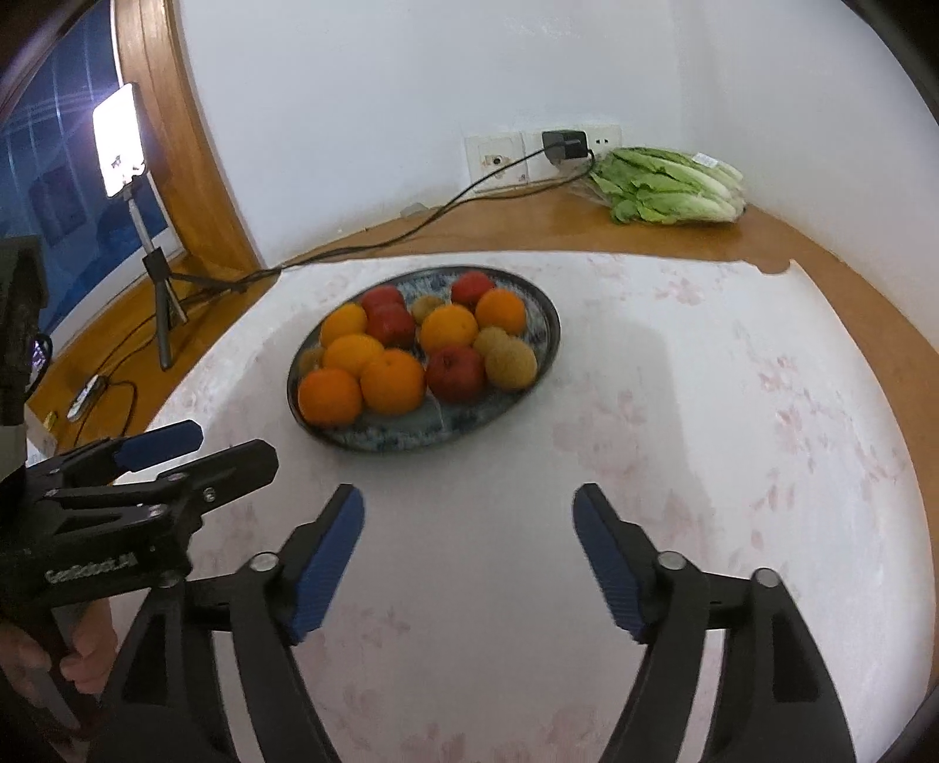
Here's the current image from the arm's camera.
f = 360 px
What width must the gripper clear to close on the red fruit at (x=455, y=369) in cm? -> ~2.9 cm
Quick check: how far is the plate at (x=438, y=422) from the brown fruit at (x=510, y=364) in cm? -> ~4.8 cm
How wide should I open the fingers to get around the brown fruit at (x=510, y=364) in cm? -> ~2.5 cm
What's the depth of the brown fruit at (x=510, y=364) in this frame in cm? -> ~16.9 cm
